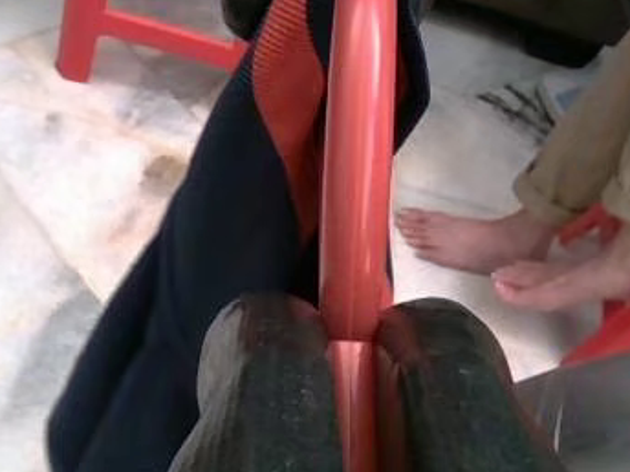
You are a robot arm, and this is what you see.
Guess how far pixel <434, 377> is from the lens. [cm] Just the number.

7.1

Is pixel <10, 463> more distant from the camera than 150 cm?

no

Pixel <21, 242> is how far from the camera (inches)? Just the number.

37.1

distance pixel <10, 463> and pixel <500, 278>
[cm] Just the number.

71.6

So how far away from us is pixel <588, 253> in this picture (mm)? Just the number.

1127

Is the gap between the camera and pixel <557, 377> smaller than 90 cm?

yes

